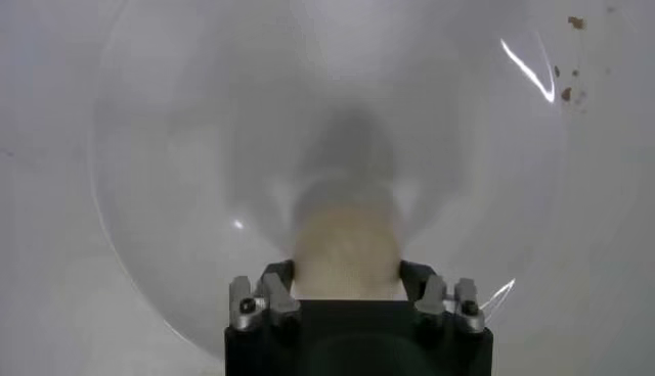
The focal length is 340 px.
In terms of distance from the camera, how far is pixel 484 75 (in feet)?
0.803

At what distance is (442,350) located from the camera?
13.3 centimetres

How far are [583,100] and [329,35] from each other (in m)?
0.216

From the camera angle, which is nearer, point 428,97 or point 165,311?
point 165,311

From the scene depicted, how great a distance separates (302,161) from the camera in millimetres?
237

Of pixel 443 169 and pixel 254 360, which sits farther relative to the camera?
pixel 443 169

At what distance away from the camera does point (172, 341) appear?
0.238 metres

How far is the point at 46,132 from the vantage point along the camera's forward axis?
0.214 metres

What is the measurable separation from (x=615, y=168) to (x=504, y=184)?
111 mm

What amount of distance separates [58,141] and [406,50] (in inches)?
9.53

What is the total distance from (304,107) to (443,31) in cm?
11.3

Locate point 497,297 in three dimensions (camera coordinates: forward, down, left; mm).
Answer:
(268, 87, -134)

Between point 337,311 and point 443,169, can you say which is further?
point 443,169

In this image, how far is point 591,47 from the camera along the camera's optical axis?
269 mm

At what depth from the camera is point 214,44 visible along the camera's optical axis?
216mm

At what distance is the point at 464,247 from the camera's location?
263 mm

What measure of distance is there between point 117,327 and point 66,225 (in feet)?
0.255

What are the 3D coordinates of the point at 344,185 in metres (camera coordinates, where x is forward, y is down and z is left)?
(0.244, -0.003, -0.010)

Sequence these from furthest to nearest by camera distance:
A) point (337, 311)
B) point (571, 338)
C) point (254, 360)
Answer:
point (571, 338) > point (337, 311) > point (254, 360)

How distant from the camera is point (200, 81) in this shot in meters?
0.218

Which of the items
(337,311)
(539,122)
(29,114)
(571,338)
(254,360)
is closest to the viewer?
(254,360)

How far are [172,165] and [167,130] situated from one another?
22 mm

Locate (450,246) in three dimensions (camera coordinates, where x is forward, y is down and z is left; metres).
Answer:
(0.261, 0.045, -0.093)
